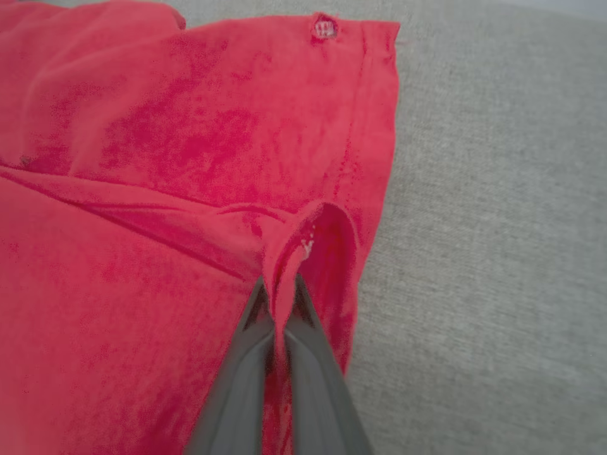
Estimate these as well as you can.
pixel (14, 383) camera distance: 9 cm.
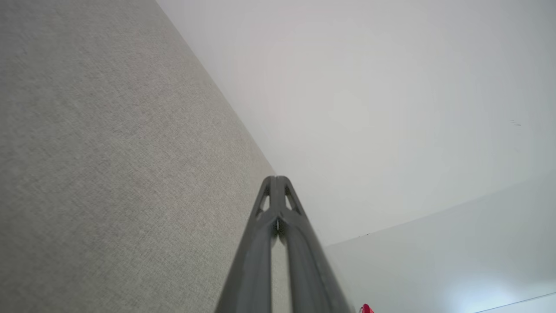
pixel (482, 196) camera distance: 69 cm.
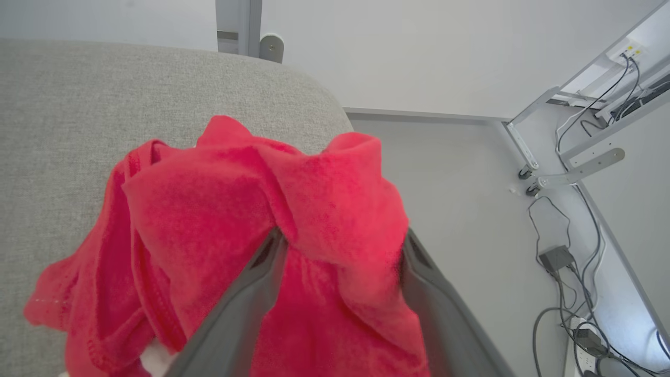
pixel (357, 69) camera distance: 66 cm.
